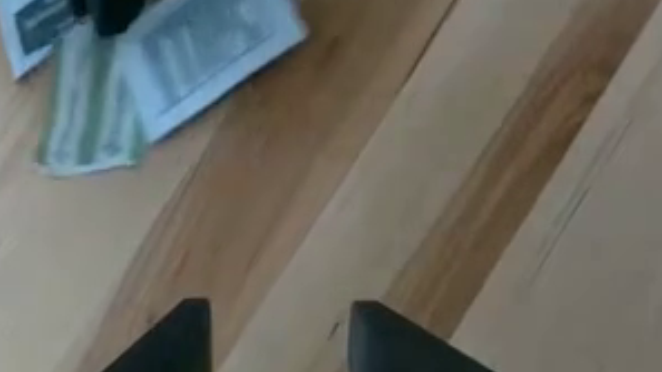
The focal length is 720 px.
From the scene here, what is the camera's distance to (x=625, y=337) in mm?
153

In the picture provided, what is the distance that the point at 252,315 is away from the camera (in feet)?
0.592

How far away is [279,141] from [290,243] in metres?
0.031

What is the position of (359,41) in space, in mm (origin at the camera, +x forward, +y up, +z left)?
(204, 40, -7)

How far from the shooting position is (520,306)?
16.2 cm

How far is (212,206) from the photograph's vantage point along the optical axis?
0.198 meters

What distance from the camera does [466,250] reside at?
17.0cm

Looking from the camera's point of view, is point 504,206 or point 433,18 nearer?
point 504,206

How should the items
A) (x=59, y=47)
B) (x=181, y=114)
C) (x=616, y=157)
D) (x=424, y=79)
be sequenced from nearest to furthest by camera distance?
(x=616, y=157)
(x=424, y=79)
(x=181, y=114)
(x=59, y=47)

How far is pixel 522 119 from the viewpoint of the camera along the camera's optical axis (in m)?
0.179

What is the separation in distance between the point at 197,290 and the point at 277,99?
5.9 centimetres

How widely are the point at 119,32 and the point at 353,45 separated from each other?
81 millimetres

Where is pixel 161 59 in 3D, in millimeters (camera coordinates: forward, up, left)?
(227, 41, 55)

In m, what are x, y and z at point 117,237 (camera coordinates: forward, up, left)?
(0.205, -0.015, 0.063)

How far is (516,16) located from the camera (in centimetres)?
19.1

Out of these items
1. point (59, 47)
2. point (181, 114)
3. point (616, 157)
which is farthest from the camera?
point (59, 47)

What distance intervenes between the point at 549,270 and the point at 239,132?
9.1 centimetres

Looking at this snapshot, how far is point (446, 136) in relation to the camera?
0.602 ft

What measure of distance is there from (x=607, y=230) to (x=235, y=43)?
116 millimetres

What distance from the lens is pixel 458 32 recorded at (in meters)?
0.195

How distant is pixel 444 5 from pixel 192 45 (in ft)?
0.253

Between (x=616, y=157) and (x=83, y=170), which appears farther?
(x=83, y=170)

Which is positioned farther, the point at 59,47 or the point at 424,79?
the point at 59,47
